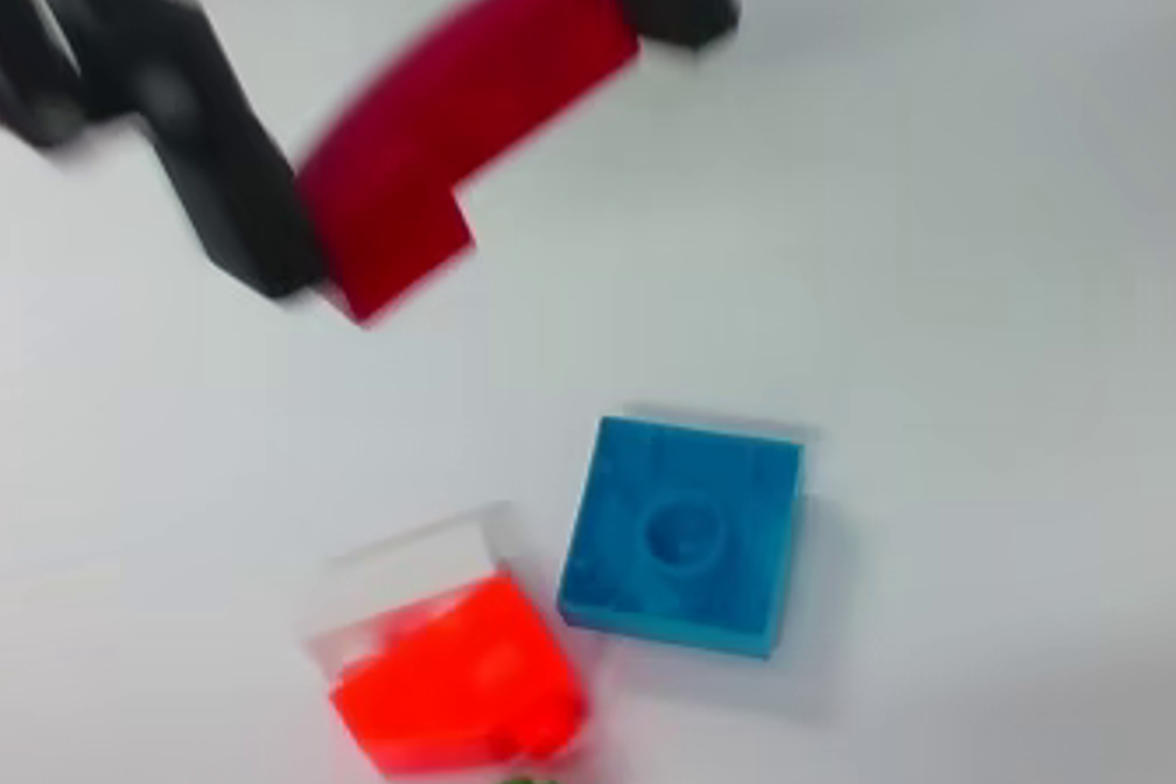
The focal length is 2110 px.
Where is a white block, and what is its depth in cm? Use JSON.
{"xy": [393, 586], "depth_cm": 31.2}
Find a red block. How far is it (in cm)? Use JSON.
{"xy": [477, 691], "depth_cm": 30.2}
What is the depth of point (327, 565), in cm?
32.9
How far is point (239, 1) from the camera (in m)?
0.389
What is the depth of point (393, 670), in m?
0.305
